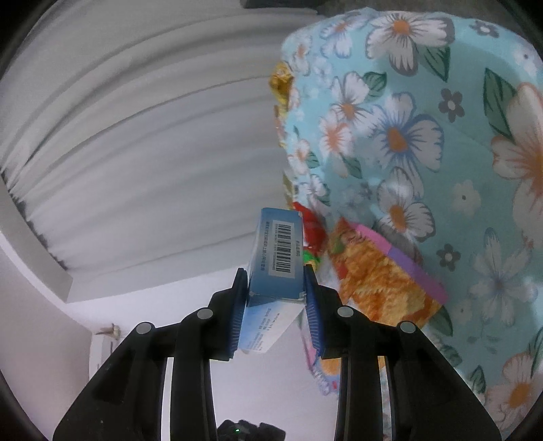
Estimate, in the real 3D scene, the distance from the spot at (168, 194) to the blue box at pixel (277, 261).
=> 111.0 cm.
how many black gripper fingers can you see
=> There are two black gripper fingers.
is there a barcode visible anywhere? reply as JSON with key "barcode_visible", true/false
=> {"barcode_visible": true}
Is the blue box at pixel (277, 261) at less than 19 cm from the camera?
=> Yes.
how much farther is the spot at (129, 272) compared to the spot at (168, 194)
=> 19.2 cm.
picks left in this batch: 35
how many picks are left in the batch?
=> 35 picks left
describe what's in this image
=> A black gripper holds a small blue-and-white box above a light blue floral cloth with some colorful packets on it, with pale walls to the left.
